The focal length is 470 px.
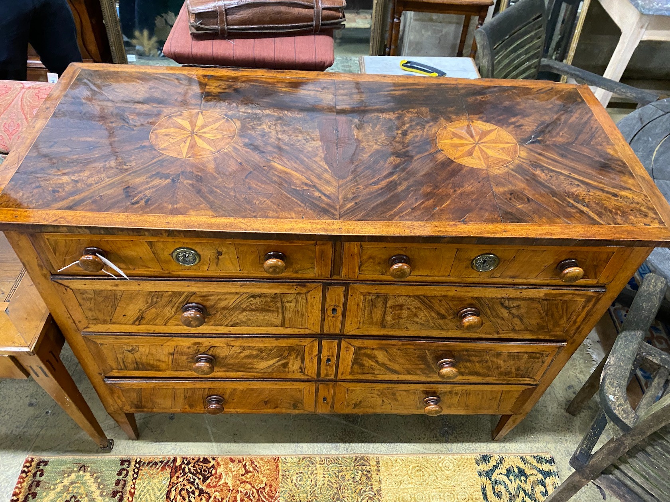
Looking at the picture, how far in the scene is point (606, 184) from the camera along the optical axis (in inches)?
39.4

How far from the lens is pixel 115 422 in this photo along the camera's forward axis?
5.04ft

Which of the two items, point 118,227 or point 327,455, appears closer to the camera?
point 118,227

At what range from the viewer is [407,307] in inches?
41.8

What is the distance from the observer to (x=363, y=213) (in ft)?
2.96

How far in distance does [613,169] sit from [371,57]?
1.30 meters

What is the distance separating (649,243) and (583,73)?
3.84 feet

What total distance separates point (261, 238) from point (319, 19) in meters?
1.05

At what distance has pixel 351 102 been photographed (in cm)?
117

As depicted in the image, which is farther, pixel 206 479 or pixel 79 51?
pixel 79 51

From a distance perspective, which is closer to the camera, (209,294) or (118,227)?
(118,227)

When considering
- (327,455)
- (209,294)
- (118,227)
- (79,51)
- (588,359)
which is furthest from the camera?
(79,51)

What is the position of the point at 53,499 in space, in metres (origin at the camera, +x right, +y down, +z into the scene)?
(-0.81, 0.71, 1.36)

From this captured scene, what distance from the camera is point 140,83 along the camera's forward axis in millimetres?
1174

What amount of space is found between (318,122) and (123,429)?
1.10 meters

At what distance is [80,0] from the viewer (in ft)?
7.36

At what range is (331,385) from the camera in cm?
128

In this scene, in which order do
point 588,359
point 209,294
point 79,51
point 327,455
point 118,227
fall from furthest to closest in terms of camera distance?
point 79,51
point 588,359
point 327,455
point 209,294
point 118,227

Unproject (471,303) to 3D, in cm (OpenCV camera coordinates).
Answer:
(31, 12, 105)

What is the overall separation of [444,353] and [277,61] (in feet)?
3.51

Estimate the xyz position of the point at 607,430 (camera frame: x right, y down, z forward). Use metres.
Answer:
(0.91, 0.60, 1.58)

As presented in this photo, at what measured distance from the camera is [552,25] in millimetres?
2557

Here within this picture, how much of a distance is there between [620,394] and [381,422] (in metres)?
0.79
